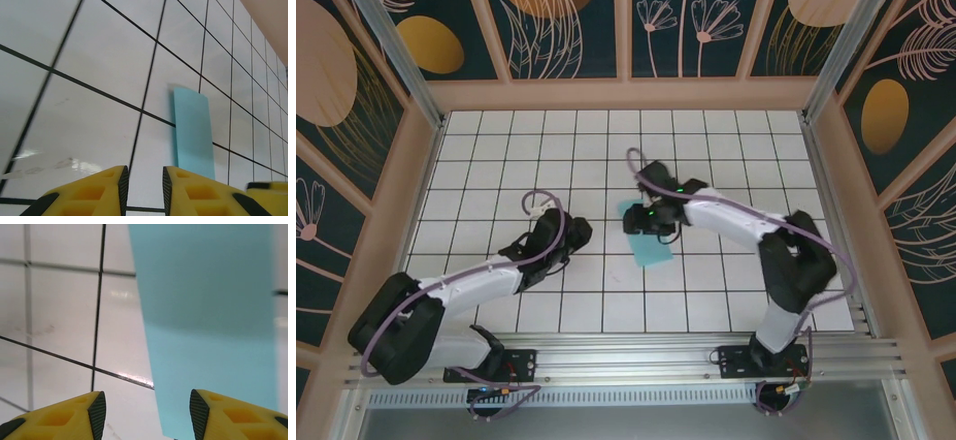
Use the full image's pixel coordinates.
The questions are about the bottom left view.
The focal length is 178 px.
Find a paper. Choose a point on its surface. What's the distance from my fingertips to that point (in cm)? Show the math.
Where the fingertips would meet: at (147, 399), depth ≈ 9.3 cm
Paper: at (207, 314), depth ≈ 14.1 cm
Ahead = object depth - fingertip depth = 14.1 - 9.3 = 4.8 cm
Right of the fingertips ≈ 4.8 cm
Down from the fingertips ≈ -5.0 cm
Straight-line distance = sqrt(ahead^2 + right^2 + down^2) = sqrt(4.8^2 + 4.8^2 + (-5.0)^2) = 8.4 cm
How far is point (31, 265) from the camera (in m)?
0.199
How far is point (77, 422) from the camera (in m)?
0.062
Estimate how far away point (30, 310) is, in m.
0.212
